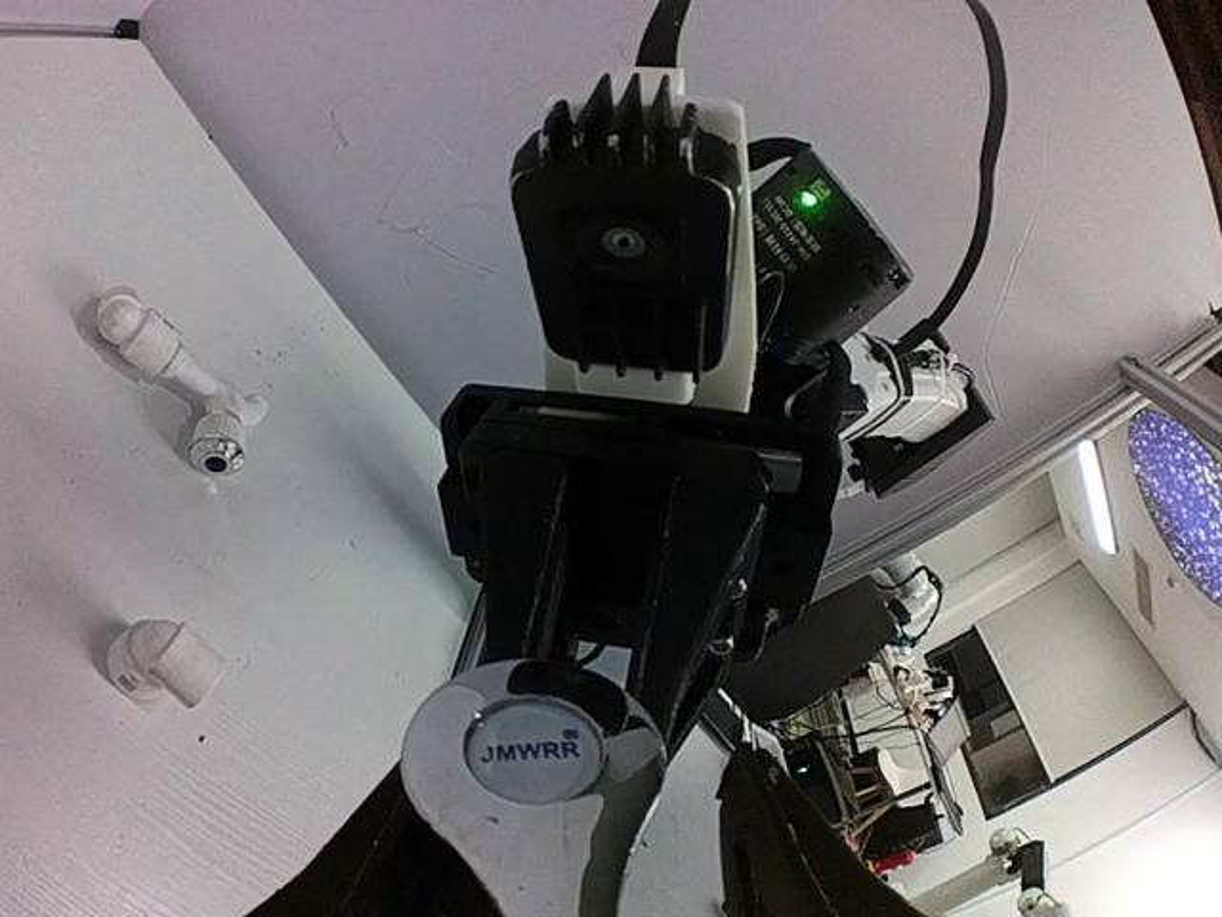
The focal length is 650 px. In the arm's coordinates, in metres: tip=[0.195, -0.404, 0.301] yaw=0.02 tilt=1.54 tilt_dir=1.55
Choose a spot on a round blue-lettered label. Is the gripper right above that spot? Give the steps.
Round blue-lettered label: pixel (531, 746)
Going straight down, the gripper lands at: (74, 901)
Error right in the picture ≈ -0.022 m, after correcting for the viewing angle (in raw pixels, the point is right of the landing spot)
Error up in the picture ≈ -0.010 m, after correcting for the viewing angle (in raw pixels, the point is above the landing spot)
Picture right, in the arm's axes = (cos(yaw), sin(yaw)) = (cos(0.02), sin(0.02)) = (1.000, 0.020)
Picture up, in the arm's axes = (-sin(yaw), cos(yaw)) = (-0.020, 1.000)
Move = error right · picture right + error up · picture up = -0.022 · (1.000, 0.020) + (-0.010) · (-0.020, 1.000) = (-0.022, -0.010) m
Goal = tip + move = (0.195, -0.404) + (-0.022, -0.010) = (0.173, -0.414) m
Distance to move = √((-0.022)² + (-0.010)²) = 0.024 m
Lined up (within 0.02 m)? 0.024 ≥ 0.02, so no
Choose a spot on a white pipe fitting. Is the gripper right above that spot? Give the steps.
White pipe fitting: pixel (138, 329)
Going straight down, the gripper lands at: (74, 901)
Error right in the picture ≈ -0.170 m, after correcting for the viewing angle (in raw pixels, the point is right of the landing spot)
Error up in the picture ≈ 0.276 m
Picture right, in the arm's axes = (cos(yaw), sin(yaw)) = (cos(0.02), sin(0.02)) = (1.000, 0.020)
Picture up, in the arm's axes = (-sin(yaw), cos(yaw)) = (-0.020, 1.000)
Move = error right · picture right + error up · picture up = -0.170 · (1.000, 0.020) + 0.276 · (-0.020, 1.000) = (-0.176, 0.273) m
Goal = tip + move = (0.195, -0.404) + (-0.176, 0.273) = (0.019, -0.131) m
Distance to move = √((-0.176)² + 0.273²) = 0.325 m
Lined up (within 0.02 m)? 0.325 ≥ 0.02, so no
